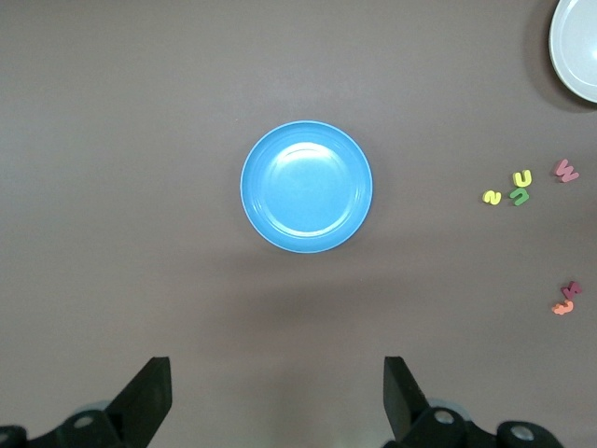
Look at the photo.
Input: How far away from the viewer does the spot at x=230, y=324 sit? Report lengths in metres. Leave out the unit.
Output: 0.607
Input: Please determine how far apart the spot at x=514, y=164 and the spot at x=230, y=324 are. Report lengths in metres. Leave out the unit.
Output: 0.519
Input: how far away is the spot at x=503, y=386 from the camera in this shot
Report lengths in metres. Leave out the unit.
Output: 0.615
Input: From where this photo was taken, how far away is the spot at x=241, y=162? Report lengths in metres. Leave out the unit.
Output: 0.561
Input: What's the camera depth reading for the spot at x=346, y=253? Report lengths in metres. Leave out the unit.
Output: 0.582
